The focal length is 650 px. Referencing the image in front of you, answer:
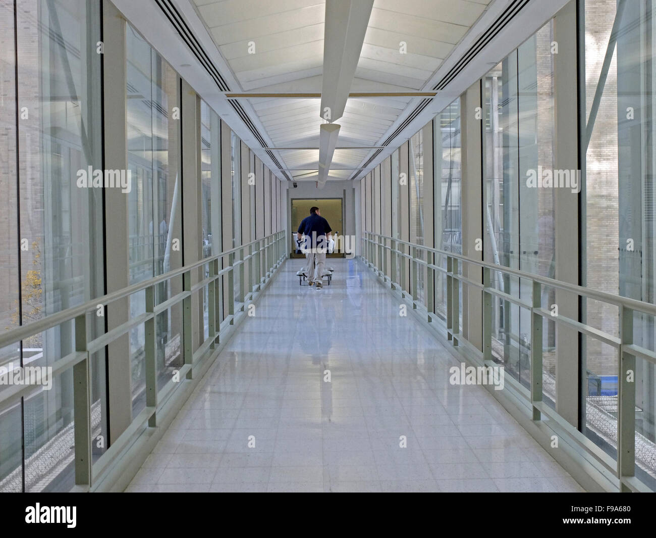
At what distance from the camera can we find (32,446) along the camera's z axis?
9.04ft

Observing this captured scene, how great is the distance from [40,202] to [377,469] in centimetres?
194

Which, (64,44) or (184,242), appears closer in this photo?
(64,44)

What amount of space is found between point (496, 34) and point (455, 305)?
253 cm

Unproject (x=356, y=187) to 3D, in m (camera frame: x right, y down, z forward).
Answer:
(0.92, -2.61, 20.89)

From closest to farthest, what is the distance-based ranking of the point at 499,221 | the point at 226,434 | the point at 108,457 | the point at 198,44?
the point at 108,457 → the point at 226,434 → the point at 198,44 → the point at 499,221

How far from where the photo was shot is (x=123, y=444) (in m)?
2.93

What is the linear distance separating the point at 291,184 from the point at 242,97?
48.0ft

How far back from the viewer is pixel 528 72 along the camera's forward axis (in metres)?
4.85

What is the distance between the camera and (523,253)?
504cm

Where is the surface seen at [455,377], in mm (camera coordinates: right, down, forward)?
(962, 816, 4887)

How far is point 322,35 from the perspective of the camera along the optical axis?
4914mm

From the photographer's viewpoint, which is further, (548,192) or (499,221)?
(499,221)

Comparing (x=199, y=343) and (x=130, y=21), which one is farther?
(x=199, y=343)

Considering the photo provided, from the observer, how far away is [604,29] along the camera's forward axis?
3.46m

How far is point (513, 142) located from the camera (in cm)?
523

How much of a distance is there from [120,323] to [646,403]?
2.74 meters

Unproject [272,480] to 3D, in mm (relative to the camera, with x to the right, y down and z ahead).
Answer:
(-251, 951, 2922)

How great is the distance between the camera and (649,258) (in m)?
3.19

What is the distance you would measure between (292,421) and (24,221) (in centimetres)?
189

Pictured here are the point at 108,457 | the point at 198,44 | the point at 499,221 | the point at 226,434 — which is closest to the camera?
the point at 108,457

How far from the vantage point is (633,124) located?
132 inches

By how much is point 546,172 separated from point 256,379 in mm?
2589
